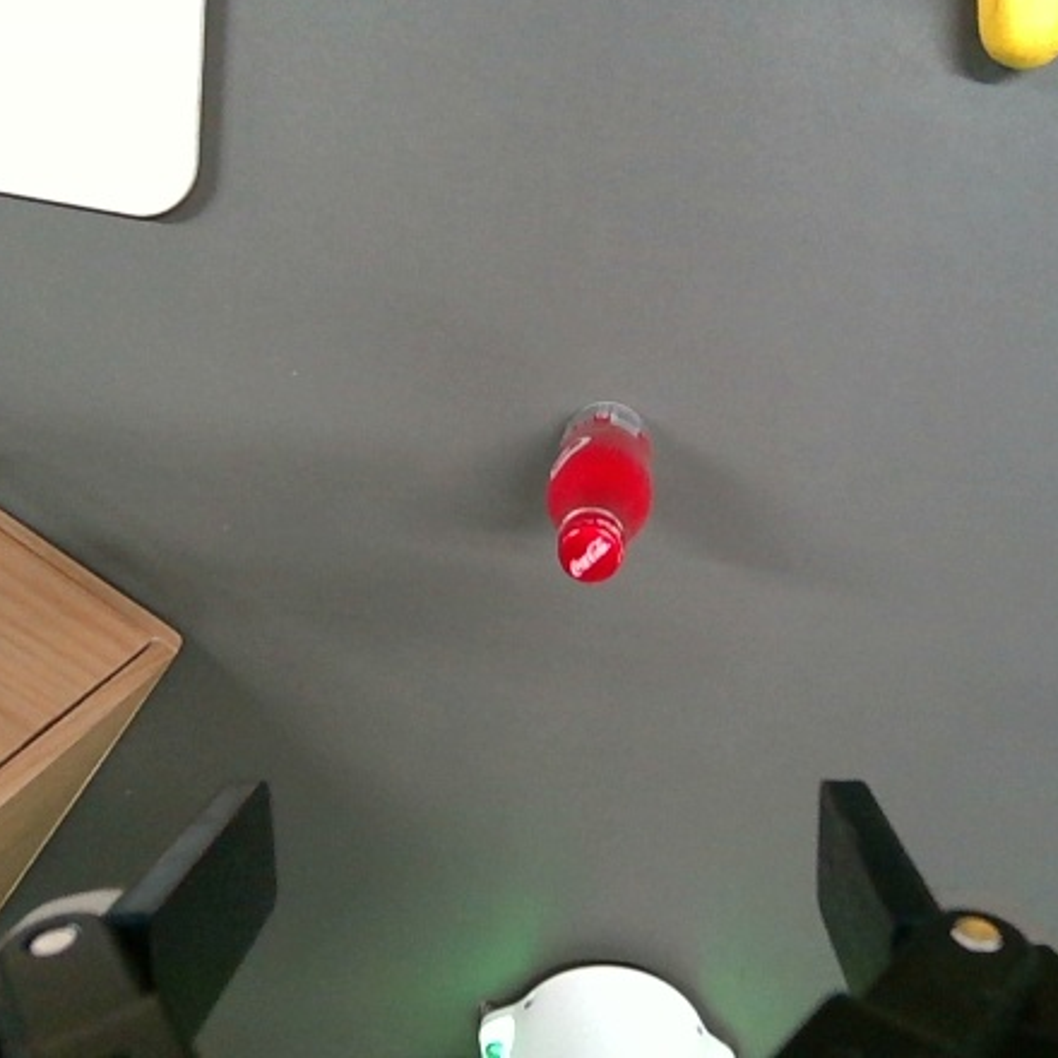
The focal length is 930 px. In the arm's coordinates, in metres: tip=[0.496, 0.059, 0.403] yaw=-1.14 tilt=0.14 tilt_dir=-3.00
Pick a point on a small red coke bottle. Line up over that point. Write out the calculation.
Small red coke bottle: at (599, 474)
Going straight down, the gripper lands at: (606, 391)
Offset right in the picture ≈ 0.000 m
Offset up in the picture ≈ -0.017 m
Picture right, in the arm's axes = (cos(yaw), sin(yaw)) = (cos(-1.14), sin(-1.14)) = (0.418, -0.909)
Picture up, in the arm's axes = (-sin(yaw), cos(yaw)) = (0.909, 0.418)
Move = offset right * picture right + offset up * picture up = 0.000 * (0.418, -0.909) + (-0.017) * (0.909, 0.418) = (-0.015, -0.007) m
Goal = tip + move = (0.496, 0.059) + (-0.015, -0.007) = (0.481, 0.052) m
Length of the move = sqrt((-0.015)^2 + (-0.007)^2) = 0.017 m
Lined up before the move (within 0.02 m)? 0.017 < 0.02, so yes
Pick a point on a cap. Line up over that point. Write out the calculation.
Cap: at (590, 542)
Going straight down, the gripper lands at: (606, 391)
Offset right in the picture ≈ -0.002 m
Offset up in the picture ≈ -0.031 m
Picture right, in the arm's axes = (cos(yaw), sin(yaw)) = (cos(-1.14), sin(-1.14)) = (0.418, -0.909)
Picture up, in the arm's axes = (-sin(yaw), cos(yaw)) = (0.909, 0.418)
Move = offset right * picture right + offset up * picture up = -0.002 * (0.418, -0.909) + (-0.031) * (0.909, 0.418) = (-0.029, -0.011) m
Goal = tip + move = (0.496, 0.059) + (-0.029, -0.011) = (0.467, 0.048) m
Length of the move = sqrt((-0.029)^2 + (-0.011)^2) = 0.031 m
Lined up before the move (within 0.02 m)? 0.031 >= 0.02, so no
